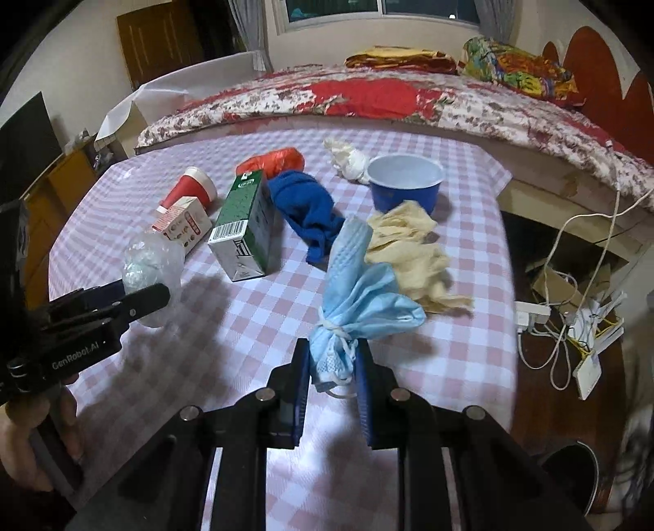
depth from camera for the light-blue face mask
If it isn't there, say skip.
Somewhere near 11.3 centimetres.
